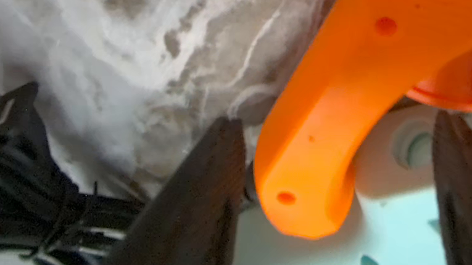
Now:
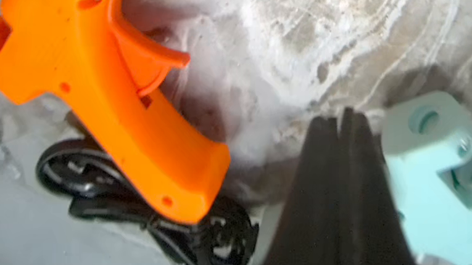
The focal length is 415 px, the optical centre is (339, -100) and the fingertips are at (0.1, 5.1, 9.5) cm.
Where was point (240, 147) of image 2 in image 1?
[100, 140]
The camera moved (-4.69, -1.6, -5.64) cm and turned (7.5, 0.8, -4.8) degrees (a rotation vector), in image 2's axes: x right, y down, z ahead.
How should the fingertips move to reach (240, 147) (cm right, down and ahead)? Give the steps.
In image 1: (100, 140)
Lens distortion: small
Corrected for the turn = (100, 140) rotated by (-7.5, -0.8, 4.8) degrees = (47, 197)
Parallax in x = 47 - 240 = -193 px
Pixels from centre = 47 - 339 = -292 px
Depth = (focal length * move right - pixels from centre * move ahead) / parallax = (415 * (-4.69) - (-292) * (-5.64)) / (-193) = (-1946.35 - 1646.88) / (-193) = -3593.23 / (-193) = 18.6 cm
Right of the camera: about -4.5 cm
Down from the camera: about 10.3 cm
Offset = (right, down, depth) - fingertips = (-4.5, 10.3, 18.6) - (0.1, 5.1, 9.5) = (-4.6, 5.2, 9.1) cm
Between the fingers? no
